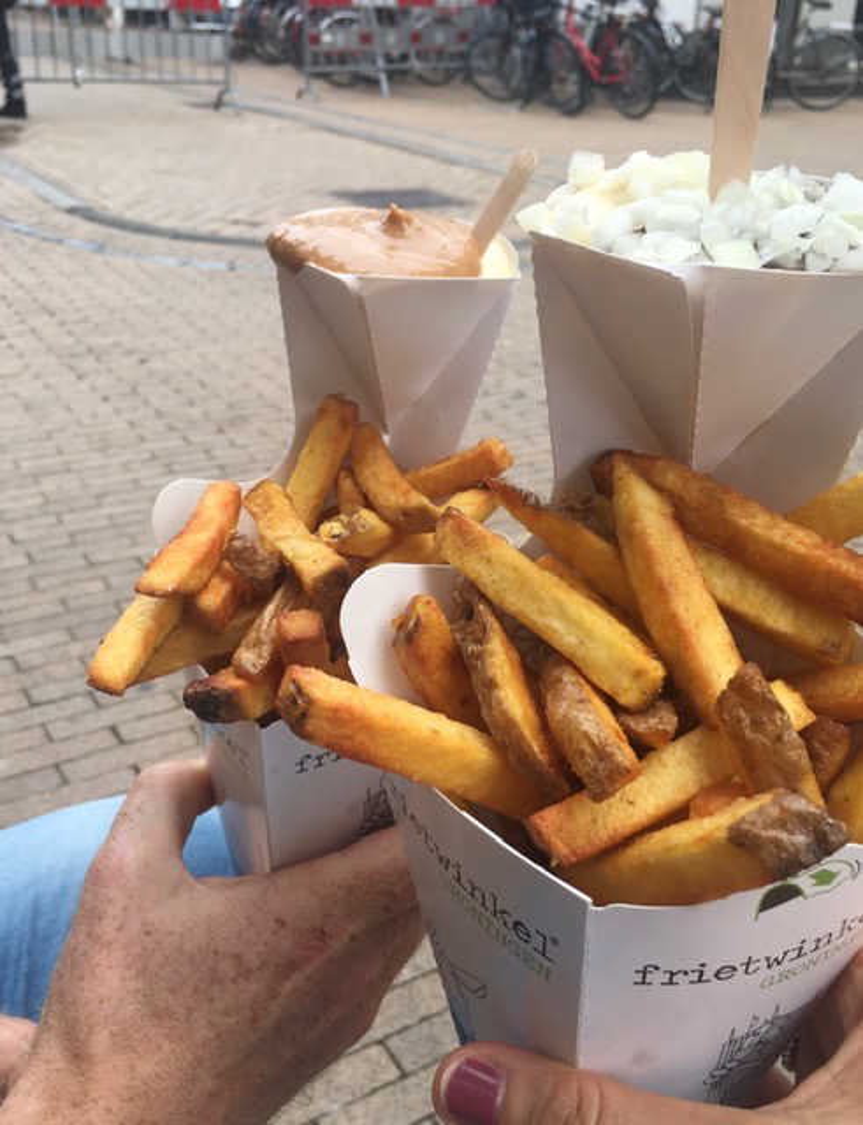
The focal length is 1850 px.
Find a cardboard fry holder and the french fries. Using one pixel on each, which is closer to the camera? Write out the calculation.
Cardboard fry holder: pixel (422, 424), depth: about 65.0 cm
French fries: pixel (282, 565), depth: about 57.1 cm
Depths: 57.1 < 65.0
Answer: french fries
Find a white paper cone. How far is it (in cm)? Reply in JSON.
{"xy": [394, 348], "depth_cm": 62.1}
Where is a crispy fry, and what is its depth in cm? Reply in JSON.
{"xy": [644, 793], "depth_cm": 47.4}
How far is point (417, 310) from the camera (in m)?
0.61
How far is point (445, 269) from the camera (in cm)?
61.8
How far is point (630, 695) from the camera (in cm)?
48.8
